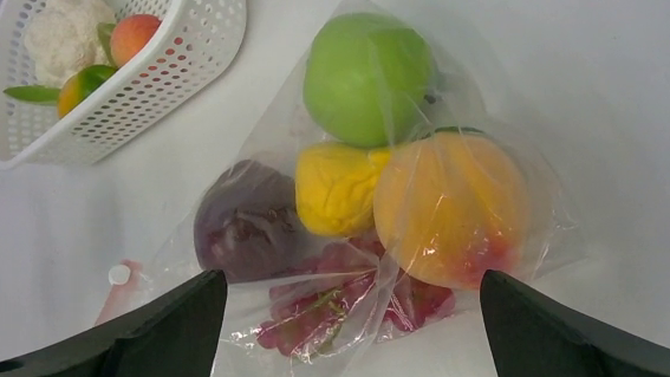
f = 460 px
* **object width the green apple:** 7 centimeters
* **closer one (the peach at 132,33, the mango at 450,200):** the mango
* **object width the mango at 450,200:** 8 centimeters
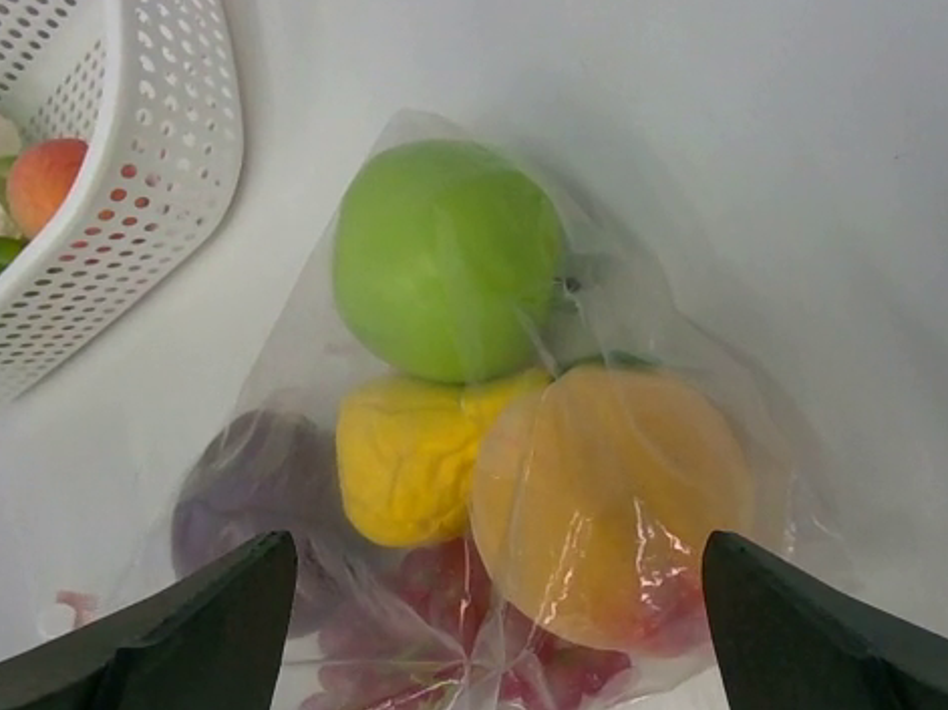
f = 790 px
* **closer one (the green apple, the peach at 43,173):** the green apple
